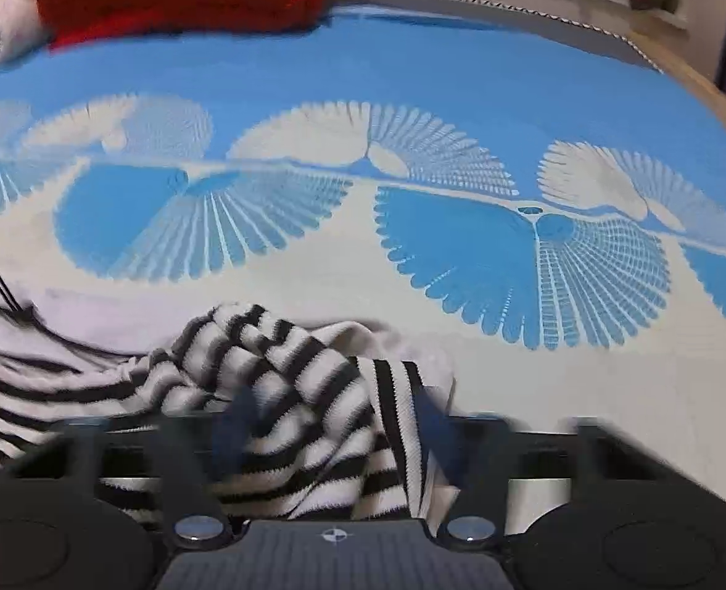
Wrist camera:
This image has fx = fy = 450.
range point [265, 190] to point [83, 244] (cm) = 16
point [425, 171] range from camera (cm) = 41
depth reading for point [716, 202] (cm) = 43
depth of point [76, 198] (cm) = 36
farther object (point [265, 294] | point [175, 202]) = point [175, 202]
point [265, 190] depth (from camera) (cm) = 38
